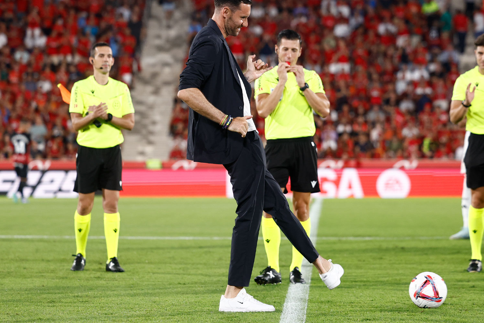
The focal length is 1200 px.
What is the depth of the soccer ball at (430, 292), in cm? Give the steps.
Endpoints: (408, 289), (447, 289)
True span ≈ 29.2 cm
Span in pixels = 447 - 408 = 39 px
Depth = focal length * true span / span in pixels = 1200 * 29.2 / 39 = 898.5 cm
